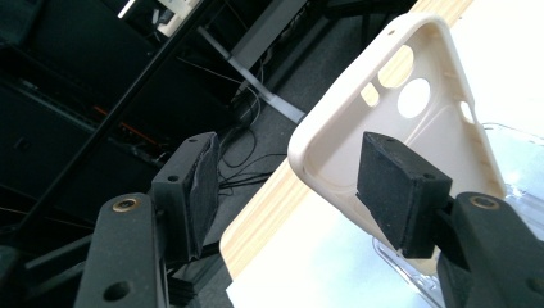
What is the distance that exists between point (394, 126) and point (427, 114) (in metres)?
0.02

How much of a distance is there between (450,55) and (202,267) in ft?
4.78

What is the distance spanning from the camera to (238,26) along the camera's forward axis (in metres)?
1.58

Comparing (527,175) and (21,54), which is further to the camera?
(21,54)

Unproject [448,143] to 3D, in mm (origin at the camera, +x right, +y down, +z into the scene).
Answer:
(95, -6, 148)

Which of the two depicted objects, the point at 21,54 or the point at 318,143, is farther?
the point at 21,54

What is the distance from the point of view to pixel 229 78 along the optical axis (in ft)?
5.86

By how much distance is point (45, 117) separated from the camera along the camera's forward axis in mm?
1057

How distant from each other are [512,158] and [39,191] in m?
1.32

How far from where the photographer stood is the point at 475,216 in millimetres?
62

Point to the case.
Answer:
(412, 108)

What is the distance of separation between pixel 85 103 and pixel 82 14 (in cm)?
52.0

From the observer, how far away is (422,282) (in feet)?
0.66

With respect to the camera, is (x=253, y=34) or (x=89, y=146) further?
(x=253, y=34)

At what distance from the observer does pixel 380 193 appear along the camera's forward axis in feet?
0.29

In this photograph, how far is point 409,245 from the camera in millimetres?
75

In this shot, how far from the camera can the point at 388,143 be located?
0.292 ft

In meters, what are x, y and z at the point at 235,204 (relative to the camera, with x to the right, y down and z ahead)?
(-0.185, 0.257, 1.425)
